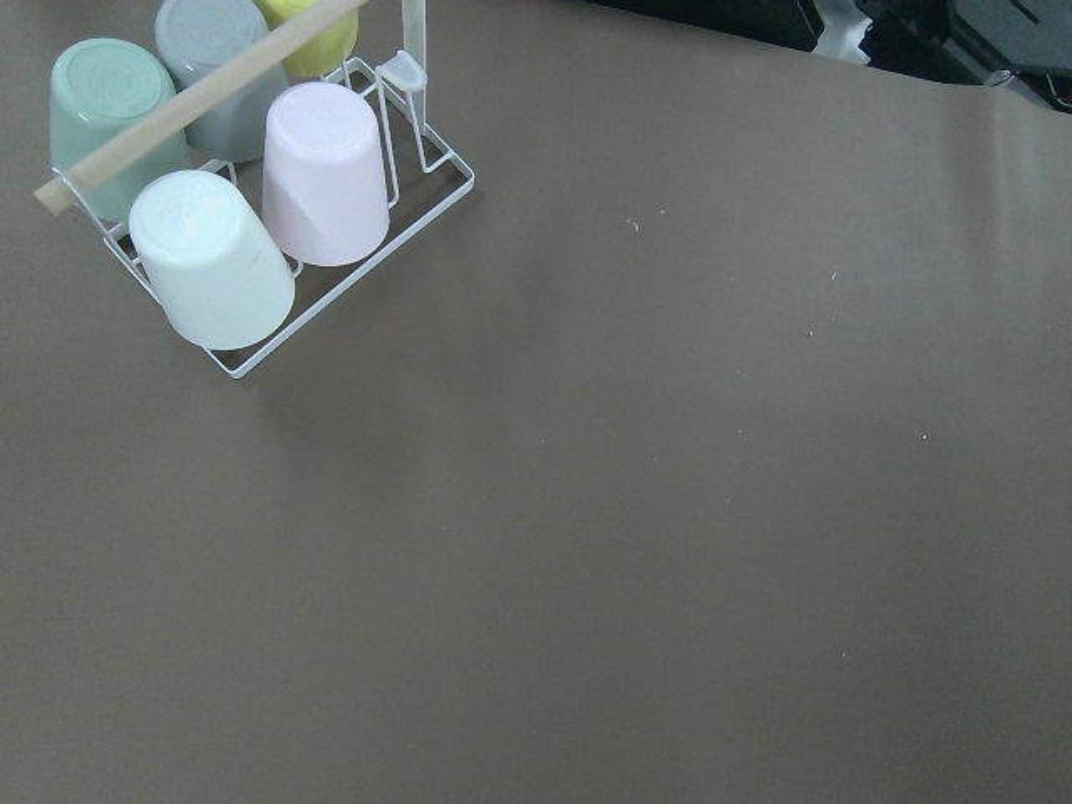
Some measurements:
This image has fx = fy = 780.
Q1. Before the grasp: does the cup @ (221, 280) fit within a 1.8 in grip aperture? (yes/no)
A1. no

Q2. Let me know the length of the cup @ (221, 280). Answer in inches.
A2. about 4.0 in

Q3. The cup @ (221, 280) — depth (inches)?
A3. about 15.9 in

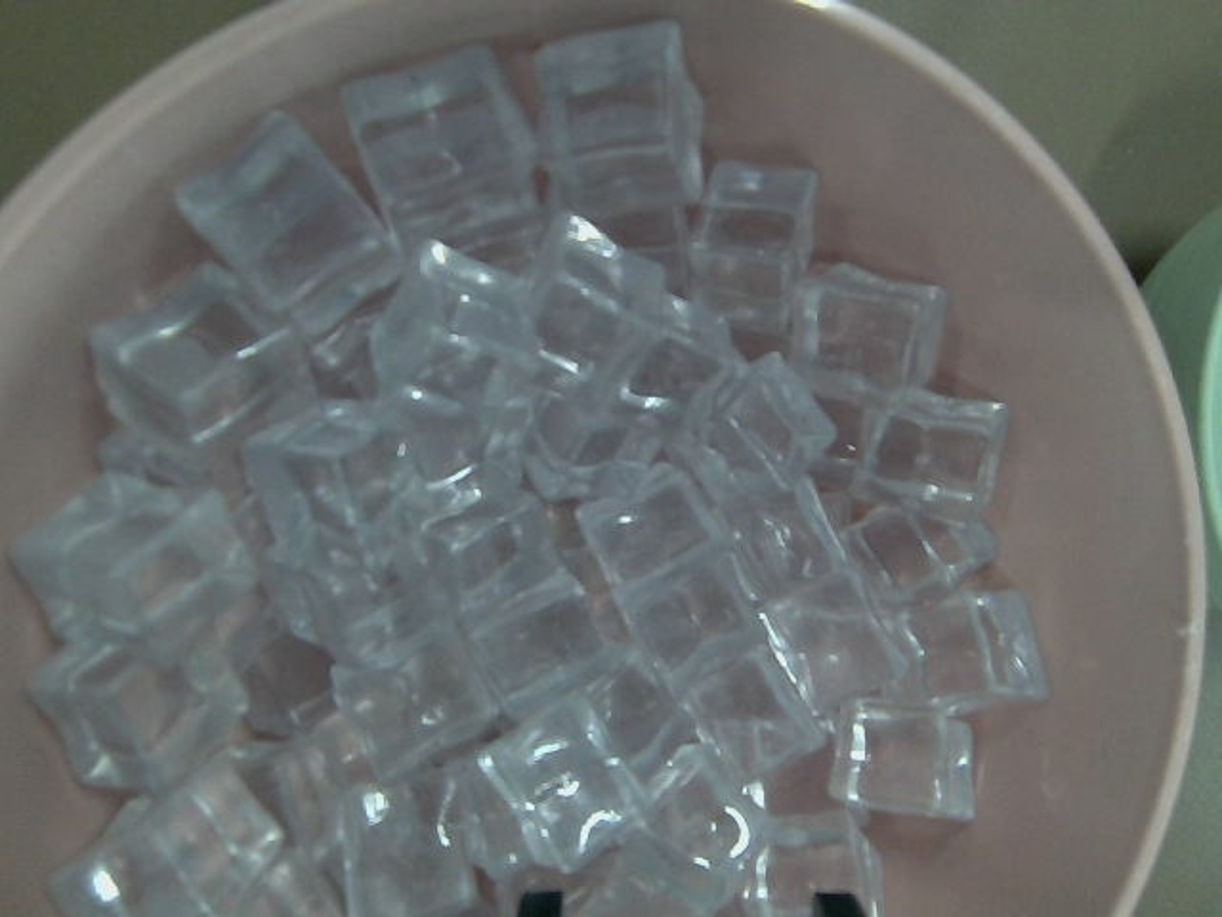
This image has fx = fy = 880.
Q4. The ice @ (287, 220) — depth (inches)?
A4. about 5.3 in

